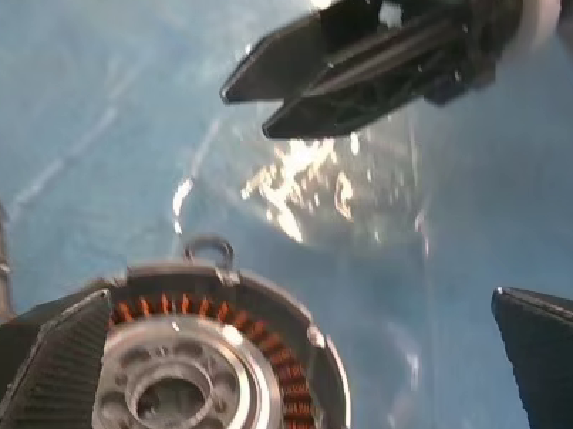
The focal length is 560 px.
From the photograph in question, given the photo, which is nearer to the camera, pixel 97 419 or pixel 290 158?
pixel 97 419

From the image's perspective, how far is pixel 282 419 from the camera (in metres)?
0.141

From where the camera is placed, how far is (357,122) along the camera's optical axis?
0.201 m

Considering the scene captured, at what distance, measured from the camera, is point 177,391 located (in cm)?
14.3

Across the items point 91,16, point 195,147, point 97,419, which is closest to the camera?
point 97,419

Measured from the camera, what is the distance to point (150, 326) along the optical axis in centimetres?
15.6

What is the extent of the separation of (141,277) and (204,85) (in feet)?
0.592

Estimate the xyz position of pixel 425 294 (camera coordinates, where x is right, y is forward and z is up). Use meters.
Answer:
(0.055, 0.221, -0.032)

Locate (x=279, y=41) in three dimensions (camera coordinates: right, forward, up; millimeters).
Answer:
(-3, 225, 68)

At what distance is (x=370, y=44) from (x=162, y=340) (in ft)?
0.390

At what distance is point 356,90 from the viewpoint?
0.191m

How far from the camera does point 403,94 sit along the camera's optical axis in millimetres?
200

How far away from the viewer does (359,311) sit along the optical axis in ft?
0.688

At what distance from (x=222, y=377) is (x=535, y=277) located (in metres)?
0.152

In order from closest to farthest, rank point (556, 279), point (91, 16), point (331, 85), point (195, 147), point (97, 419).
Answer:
point (97, 419)
point (331, 85)
point (556, 279)
point (195, 147)
point (91, 16)

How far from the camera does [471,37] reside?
20.0 centimetres

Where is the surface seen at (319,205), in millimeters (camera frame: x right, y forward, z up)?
(15, 255, 4)

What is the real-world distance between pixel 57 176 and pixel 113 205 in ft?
0.105

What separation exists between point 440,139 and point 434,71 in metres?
0.114

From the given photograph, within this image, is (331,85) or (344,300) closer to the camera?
(331,85)

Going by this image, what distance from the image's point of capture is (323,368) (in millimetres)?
152

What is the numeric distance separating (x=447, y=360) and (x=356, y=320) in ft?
0.113
